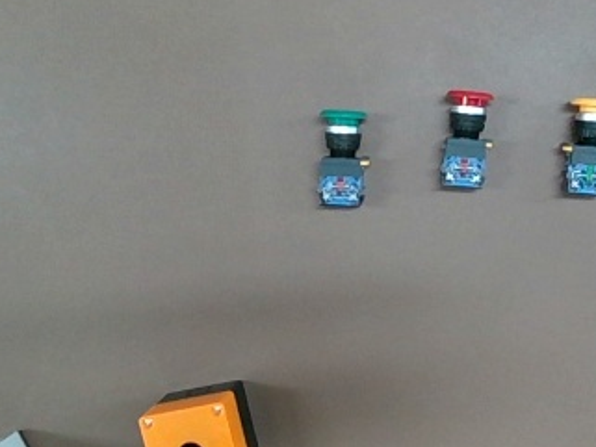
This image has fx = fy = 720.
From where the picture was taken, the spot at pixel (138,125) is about 25.4 inches away.
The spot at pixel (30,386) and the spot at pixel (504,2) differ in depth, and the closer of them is the spot at pixel (504,2).
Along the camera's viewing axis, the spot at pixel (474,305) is 23.9 inches out.
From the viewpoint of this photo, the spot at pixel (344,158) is 23.5 inches away.
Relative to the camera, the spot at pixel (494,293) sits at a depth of 23.7 inches.
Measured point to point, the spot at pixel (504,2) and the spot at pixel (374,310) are 11.1 inches apart.
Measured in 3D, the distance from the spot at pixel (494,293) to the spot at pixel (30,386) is 16.7 inches.
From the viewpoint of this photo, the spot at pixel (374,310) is 24.5 inches away.
